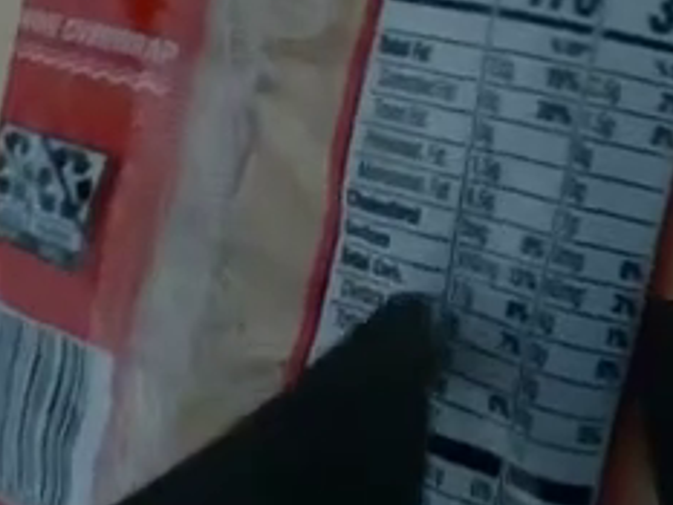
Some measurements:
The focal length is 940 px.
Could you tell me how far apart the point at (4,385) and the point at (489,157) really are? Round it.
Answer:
roughly 3 inches
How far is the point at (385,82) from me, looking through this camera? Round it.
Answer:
roughly 4 inches
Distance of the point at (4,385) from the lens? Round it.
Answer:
roughly 6 inches
